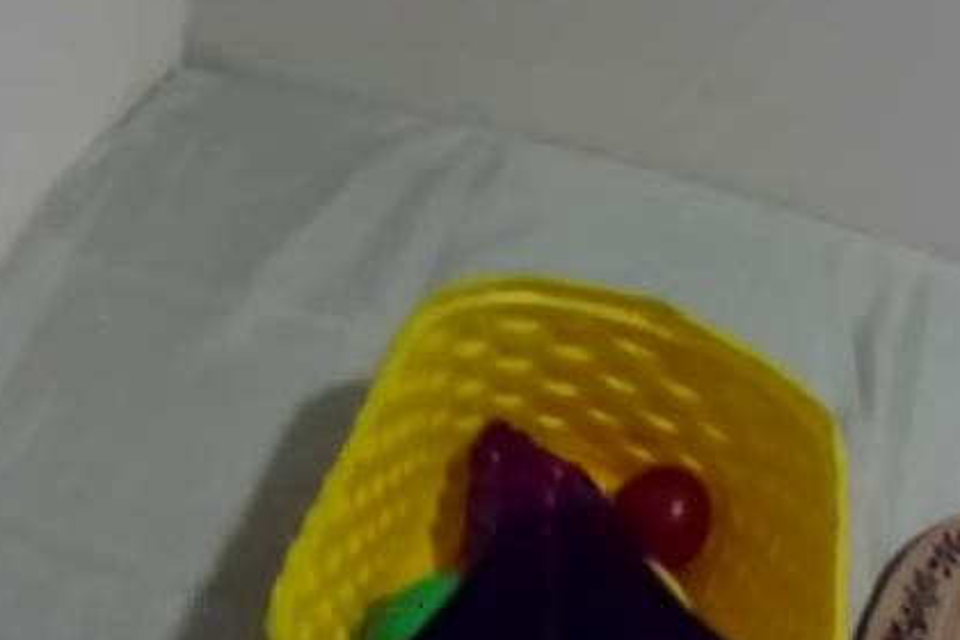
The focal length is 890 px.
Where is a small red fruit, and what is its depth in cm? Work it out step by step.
Pixel: (668, 510)
Endpoints: (647, 469), (694, 555)
Apparent size = √((694 - 647)² + (555 - 469)²) = 98 px
Physical size ≈ 4.7 cm
Distance from the camera = focal length × physical size / apparent size = 890 × 4.7 / 98 = 42.7 cm
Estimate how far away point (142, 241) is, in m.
0.510
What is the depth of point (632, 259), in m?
0.563
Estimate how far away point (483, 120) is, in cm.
64.7
